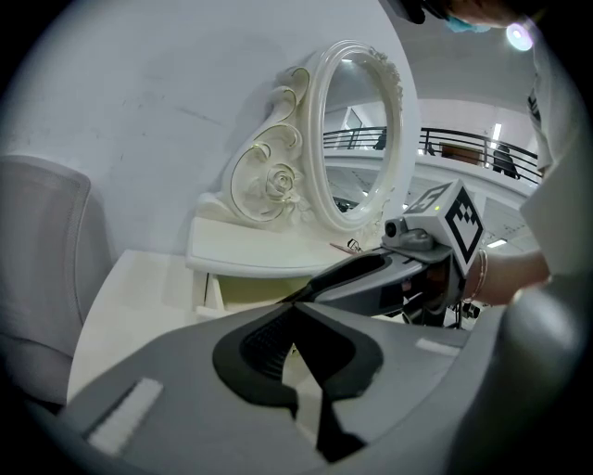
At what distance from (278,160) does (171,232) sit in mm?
231

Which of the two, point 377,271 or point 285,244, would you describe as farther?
point 285,244

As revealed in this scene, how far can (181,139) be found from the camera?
16.2cm

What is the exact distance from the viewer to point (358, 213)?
480mm

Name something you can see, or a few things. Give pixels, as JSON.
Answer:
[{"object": "ornate oval mirror", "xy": [357, 139]}]

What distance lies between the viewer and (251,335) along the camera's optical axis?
0.062 meters

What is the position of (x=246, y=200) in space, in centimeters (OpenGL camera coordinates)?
(-8.3, 5.9, -22.5)

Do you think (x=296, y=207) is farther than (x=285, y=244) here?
Yes

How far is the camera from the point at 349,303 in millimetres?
99

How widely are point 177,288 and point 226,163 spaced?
0.220m

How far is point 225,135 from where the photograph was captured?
199mm

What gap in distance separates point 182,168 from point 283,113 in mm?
196

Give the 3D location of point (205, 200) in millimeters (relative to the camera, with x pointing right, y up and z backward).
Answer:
(-137, 53, -189)

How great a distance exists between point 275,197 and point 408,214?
19.8 cm

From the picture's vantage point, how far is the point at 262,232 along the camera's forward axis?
25.8cm

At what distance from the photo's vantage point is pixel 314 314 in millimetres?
82

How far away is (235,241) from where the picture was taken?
17.3 cm

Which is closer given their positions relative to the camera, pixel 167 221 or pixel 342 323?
pixel 342 323
